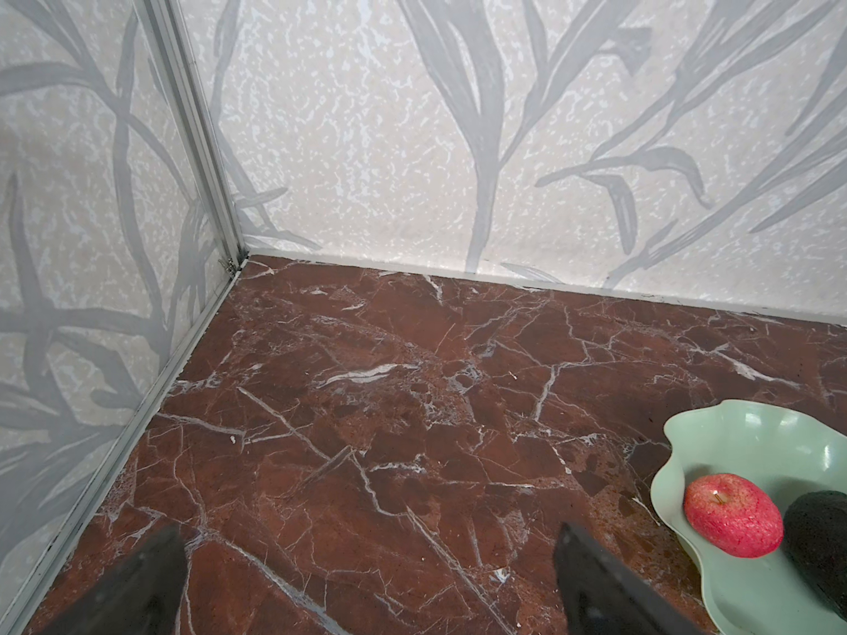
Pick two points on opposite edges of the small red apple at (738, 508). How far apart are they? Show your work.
True size ≈ 5.6 cm
Edge pixels: (712, 543), (756, 485)
Size in the image = √((756 − 712)² + (543 − 485)²) = 73 px
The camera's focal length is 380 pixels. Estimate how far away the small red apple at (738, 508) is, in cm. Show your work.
Depth = focal length × true size ÷ size in the image = 380 × 5.6 ÷ 73 = 29.2 cm
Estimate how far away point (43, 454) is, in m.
0.362
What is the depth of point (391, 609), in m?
0.302
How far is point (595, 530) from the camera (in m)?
0.338
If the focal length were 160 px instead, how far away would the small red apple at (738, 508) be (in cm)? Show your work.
Depth = focal length × true size ÷ size in the image = 160 × 5.6 ÷ 73 = 12.3 cm
